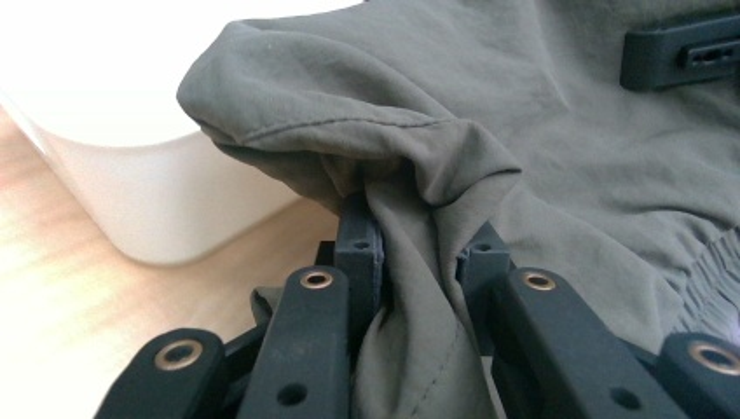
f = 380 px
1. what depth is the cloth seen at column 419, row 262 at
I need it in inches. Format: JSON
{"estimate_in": 3.2}
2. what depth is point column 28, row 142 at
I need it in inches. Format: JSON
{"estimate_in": 9.6}
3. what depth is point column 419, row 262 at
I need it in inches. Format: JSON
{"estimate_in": 3.2}
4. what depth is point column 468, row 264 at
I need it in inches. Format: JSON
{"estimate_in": 3.0}
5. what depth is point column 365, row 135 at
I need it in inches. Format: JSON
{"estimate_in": 3.3}
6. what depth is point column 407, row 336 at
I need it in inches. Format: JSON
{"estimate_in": 2.8}
